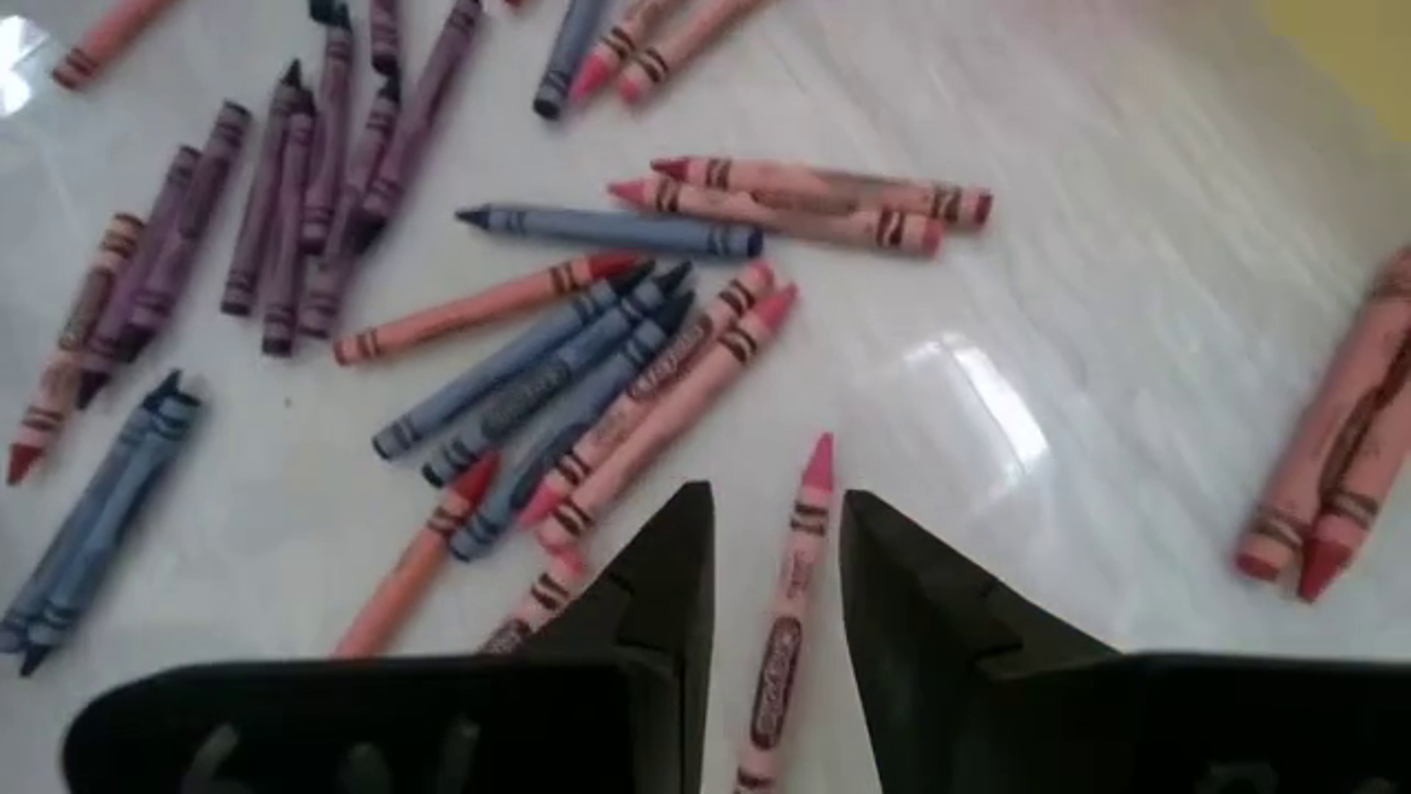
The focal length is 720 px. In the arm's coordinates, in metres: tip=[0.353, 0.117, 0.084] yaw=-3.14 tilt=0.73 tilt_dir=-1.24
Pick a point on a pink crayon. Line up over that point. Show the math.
Pink crayon: at (737, 349)
Where the gripper would land: (835, 565)
Error right in the image ≈ -0.022 m
Error up in the image ≈ 0.053 m
Image right, in the arm's axes = (cos(yaw), sin(yaw)) = (cos(-3.14), sin(-3.14)) = (-1.000, -0.002)
Image up, in the arm's axes = (-sin(yaw), cos(yaw)) = (0.002, -1.000)
Move = error right · image right + error up · image up = -0.022 · (-1.000, -0.002) + 0.053 · (0.002, -1.000) = (0.022, -0.053) m
Goal = tip + move = (0.353, 0.117) + (0.022, -0.053) = (0.375, 0.064) m
Distance to move = √(0.022² + (-0.053)²) = 0.057 m
Lined up already (within 0.02 m)? 0.057 ≥ 0.02, so no
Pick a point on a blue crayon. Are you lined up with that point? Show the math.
Blue crayon: at (448, 404)
Where the gripper would land: (835, 565)
Error right in the image ≈ -0.102 m
Error up in the image ≈ 0.043 m
Image right, in the arm's axes = (cos(yaw), sin(yaw)) = (cos(-3.14), sin(-3.14)) = (-1.000, -0.002)
Image up, in the arm's axes = (-sin(yaw), cos(yaw)) = (0.002, -1.000)
Move = error right · image right + error up · image up = -0.102 · (-1.000, -0.002) + 0.043 · (0.002, -1.000) = (0.102, -0.043) m
Goal = tip + move = (0.353, 0.117) + (0.102, -0.043) = (0.455, 0.074) m
Distance to move = √(0.102² + (-0.043)²) = 0.111 m
Lined up (within 0.02 m)? 0.111 ≥ 0.02, so no
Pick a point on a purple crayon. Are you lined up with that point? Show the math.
Purple crayon: at (168, 276)
Where the gripper would land: (835, 565)
Error right in the image ≈ -0.206 m
Error up in the image ≈ 0.091 m
Image right, in the arm's axes = (cos(yaw), sin(yaw)) = (cos(-3.14), sin(-3.14)) = (-1.000, -0.002)
Image up, in the arm's axes = (-sin(yaw), cos(yaw)) = (0.002, -1.000)
Move = error right · image right + error up · image up = -0.206 · (-1.000, -0.002) + 0.091 · (0.002, -1.000) = (0.206, -0.091) m
Goal = tip + move = (0.353, 0.117) + (0.206, -0.091) = (0.559, 0.026) m
Distance to move = √(0.206² + (-0.091)²) = 0.225 m
Lined up (within 0.02 m)? 0.225 ≥ 0.02, so no
